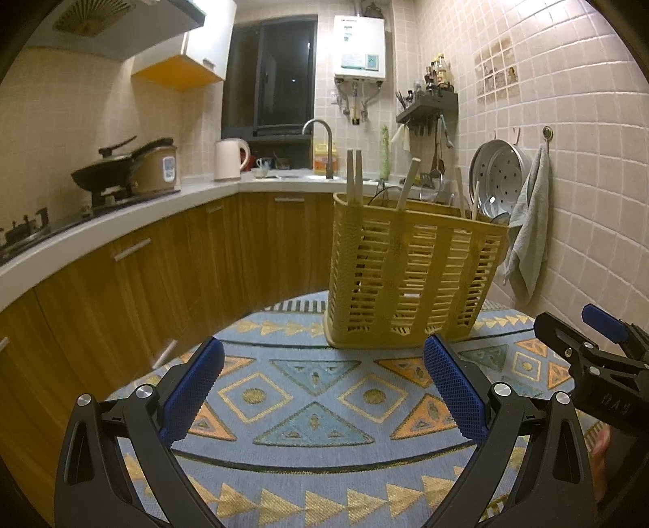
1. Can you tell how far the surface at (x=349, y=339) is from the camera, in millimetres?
Approx. 248 mm
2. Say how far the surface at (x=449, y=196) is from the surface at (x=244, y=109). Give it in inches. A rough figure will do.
Approx. 60 in
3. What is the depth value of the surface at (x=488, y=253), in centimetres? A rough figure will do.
Approx. 22 cm
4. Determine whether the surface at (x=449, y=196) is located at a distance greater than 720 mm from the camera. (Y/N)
Y
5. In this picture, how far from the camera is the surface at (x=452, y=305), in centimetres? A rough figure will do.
Approx. 24 cm
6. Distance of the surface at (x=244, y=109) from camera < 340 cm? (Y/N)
Y
